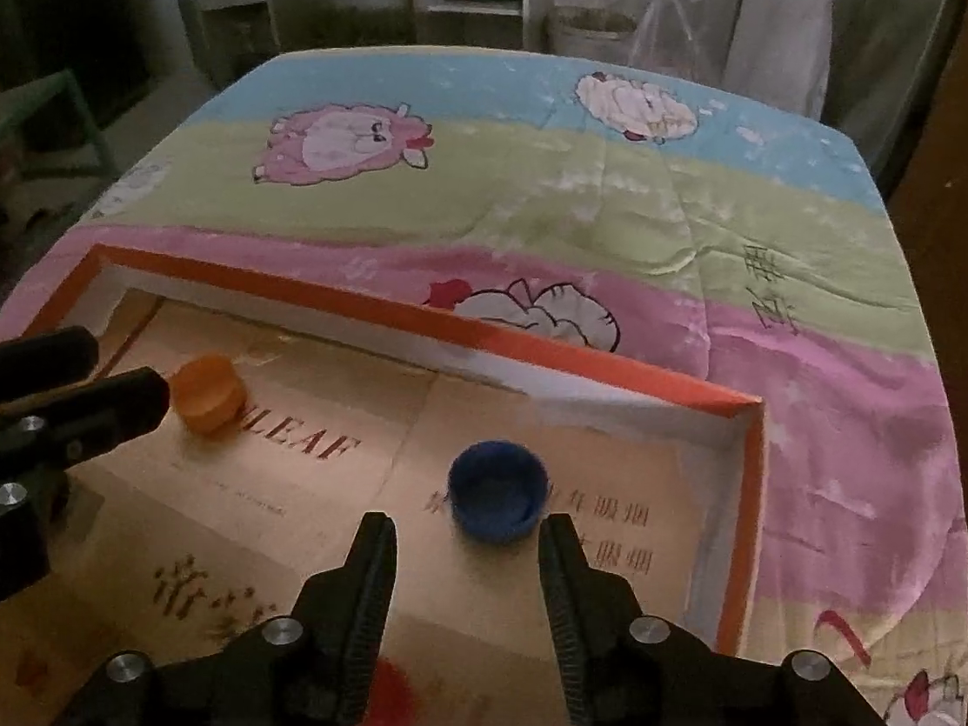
In image coordinates, is the tray seen at (430, 321) located right or left of the orange cap seen at (208, 395)?
right
Compared with the blue cap seen at (499, 479), is the orange cap seen at (208, 395) further right or left in the photo?
left
Is the width of the blue cap seen at (499, 479) under 13 mm? Yes or no?
no
Quick one: in the image, is the tray seen at (430, 321) down or up from the blue cap seen at (499, 479)?
up
